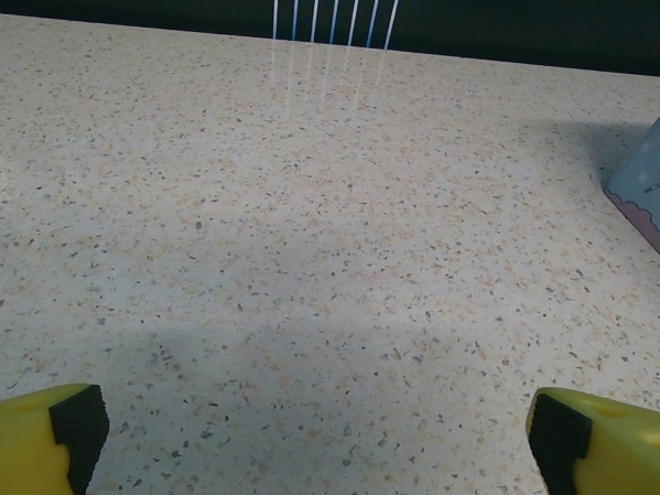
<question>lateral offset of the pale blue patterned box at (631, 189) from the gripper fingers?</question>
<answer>201 mm right</answer>
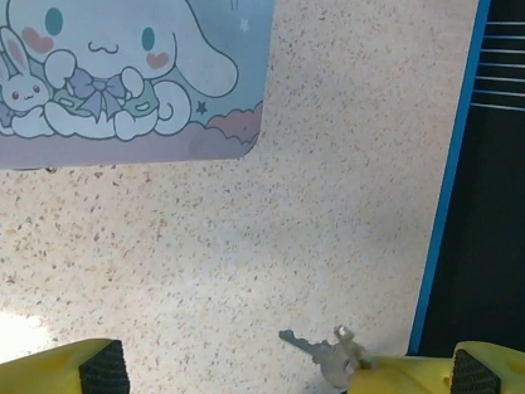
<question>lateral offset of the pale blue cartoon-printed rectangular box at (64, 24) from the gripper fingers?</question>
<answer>70 mm left</answer>
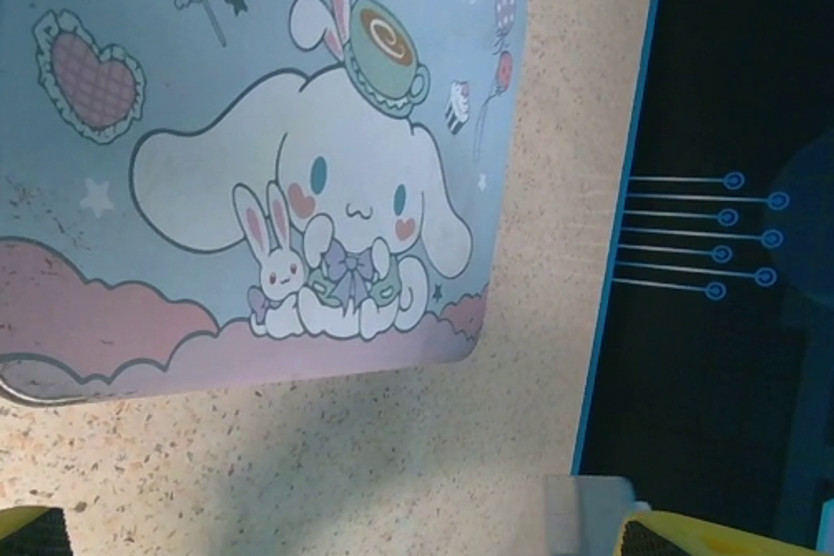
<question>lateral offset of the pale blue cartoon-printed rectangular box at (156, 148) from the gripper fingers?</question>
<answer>31 mm left</answer>
